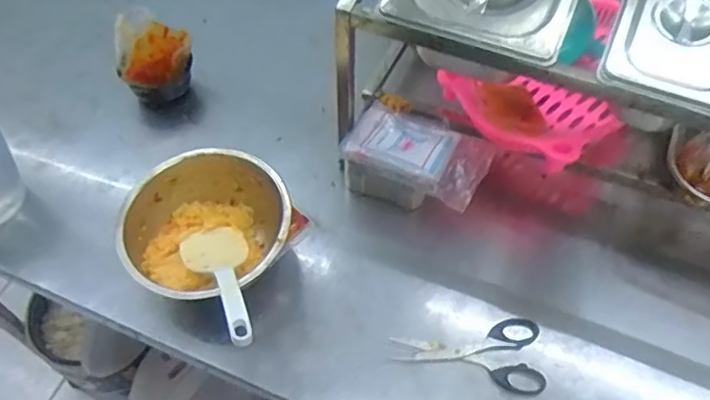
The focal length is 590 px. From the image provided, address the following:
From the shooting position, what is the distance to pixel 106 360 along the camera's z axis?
100.8cm

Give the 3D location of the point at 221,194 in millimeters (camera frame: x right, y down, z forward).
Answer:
(-150, -6, 664)

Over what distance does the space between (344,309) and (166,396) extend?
1.878 feet

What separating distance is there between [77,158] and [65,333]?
23.47 inches

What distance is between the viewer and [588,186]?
77.4cm

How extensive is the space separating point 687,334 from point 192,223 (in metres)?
0.564

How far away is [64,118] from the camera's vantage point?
2.497 ft

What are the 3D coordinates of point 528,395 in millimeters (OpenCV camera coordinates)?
(167, 188, 570)

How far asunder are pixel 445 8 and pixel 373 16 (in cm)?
6.5

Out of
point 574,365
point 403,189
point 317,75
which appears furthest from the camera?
point 317,75

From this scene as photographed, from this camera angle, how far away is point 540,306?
2.214ft

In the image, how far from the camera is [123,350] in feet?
3.330

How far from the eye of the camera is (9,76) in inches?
32.10

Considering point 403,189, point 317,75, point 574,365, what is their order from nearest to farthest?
point 574,365 → point 403,189 → point 317,75

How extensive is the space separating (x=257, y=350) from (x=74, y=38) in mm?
555

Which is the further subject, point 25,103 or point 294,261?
point 25,103

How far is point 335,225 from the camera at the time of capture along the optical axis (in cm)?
69.1

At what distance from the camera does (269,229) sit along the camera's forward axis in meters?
0.680

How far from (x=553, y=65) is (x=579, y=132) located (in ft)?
0.687

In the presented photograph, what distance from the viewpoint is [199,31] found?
2.839 ft

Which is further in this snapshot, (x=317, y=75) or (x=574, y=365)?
(x=317, y=75)

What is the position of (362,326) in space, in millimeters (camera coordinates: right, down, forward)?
(8, 130, 611)

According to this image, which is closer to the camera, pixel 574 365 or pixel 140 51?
pixel 574 365
